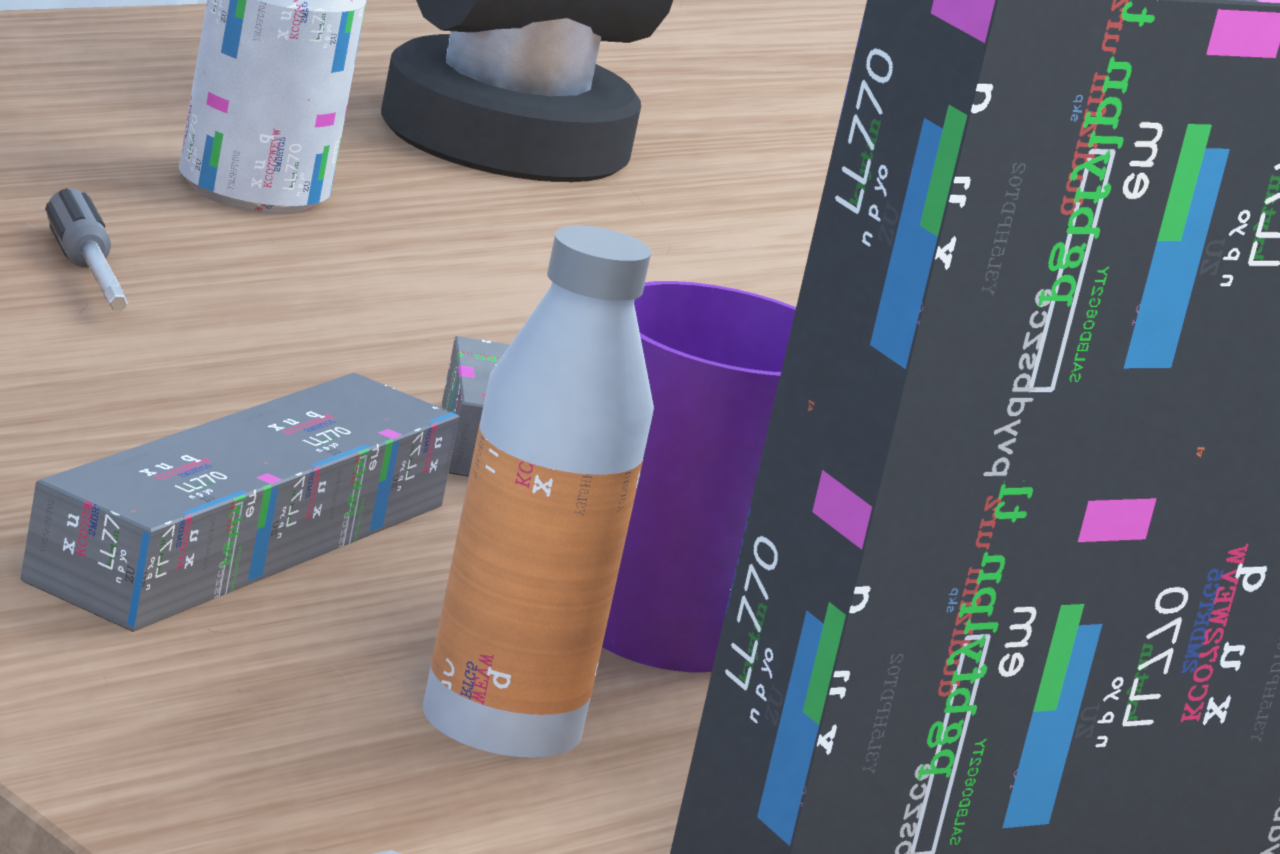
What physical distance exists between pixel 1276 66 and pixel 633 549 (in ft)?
1.03

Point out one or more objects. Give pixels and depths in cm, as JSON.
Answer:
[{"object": "bottle", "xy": [547, 508], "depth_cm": 117.4}]

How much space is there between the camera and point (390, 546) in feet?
4.40

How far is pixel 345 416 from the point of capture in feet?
4.42

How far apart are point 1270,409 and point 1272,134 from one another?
8.8 centimetres

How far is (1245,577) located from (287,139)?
2.059 feet

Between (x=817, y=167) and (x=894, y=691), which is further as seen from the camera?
(x=817, y=167)

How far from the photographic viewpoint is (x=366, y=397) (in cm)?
136.9

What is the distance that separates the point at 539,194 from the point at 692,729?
1.839 feet

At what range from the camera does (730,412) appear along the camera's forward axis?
1.25 meters

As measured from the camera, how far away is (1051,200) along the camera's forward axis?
3.402 feet

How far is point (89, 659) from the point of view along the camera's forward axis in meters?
1.21

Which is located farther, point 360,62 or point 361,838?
point 360,62

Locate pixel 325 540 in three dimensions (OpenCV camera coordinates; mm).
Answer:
(-108, 39, 1319)

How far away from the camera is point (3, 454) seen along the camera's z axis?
1.35 m

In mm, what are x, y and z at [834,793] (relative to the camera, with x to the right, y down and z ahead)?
(55, 104, 1085)

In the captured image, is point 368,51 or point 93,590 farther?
point 368,51

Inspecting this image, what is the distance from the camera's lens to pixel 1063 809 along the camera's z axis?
113.6cm
